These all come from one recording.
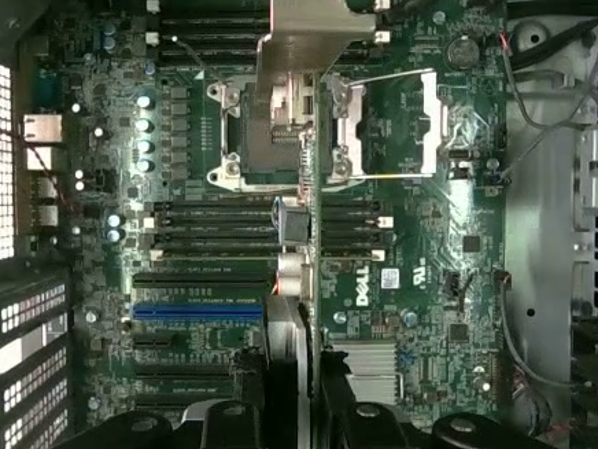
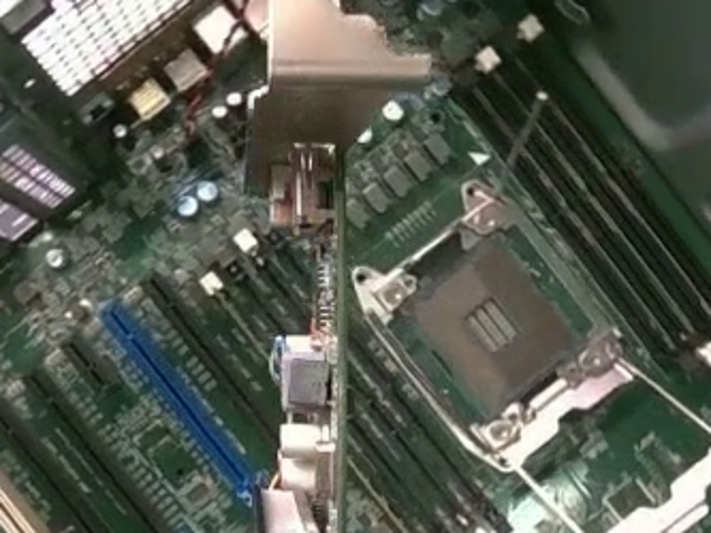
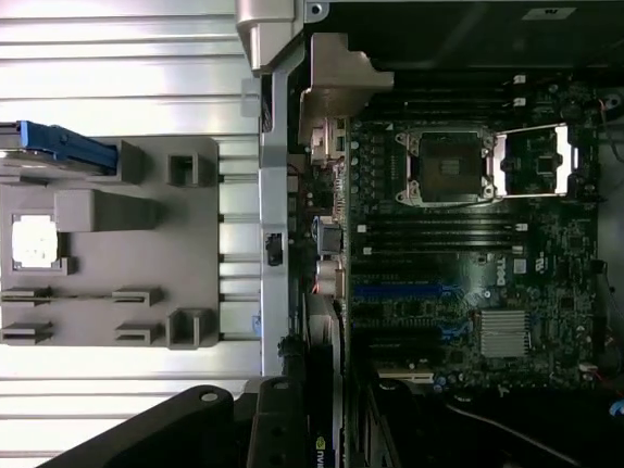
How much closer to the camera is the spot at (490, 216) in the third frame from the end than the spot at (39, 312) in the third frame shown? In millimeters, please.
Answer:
58 millimeters
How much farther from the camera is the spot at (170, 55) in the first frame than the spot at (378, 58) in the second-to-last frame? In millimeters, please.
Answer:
220 millimeters
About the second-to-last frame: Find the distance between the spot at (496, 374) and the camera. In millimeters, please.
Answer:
~342 millimeters
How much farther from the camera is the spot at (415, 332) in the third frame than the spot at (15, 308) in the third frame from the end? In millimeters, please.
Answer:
140 millimeters
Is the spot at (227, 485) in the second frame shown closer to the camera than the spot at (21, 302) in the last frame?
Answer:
yes
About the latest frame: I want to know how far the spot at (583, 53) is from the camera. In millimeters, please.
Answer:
~365 millimeters
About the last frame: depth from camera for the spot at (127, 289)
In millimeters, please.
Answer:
~408 millimeters
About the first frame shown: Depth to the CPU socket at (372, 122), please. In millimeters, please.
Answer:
~352 millimeters
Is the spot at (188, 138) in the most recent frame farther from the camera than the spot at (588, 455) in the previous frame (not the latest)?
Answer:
yes
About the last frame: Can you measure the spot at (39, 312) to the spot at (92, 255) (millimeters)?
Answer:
~78 millimeters
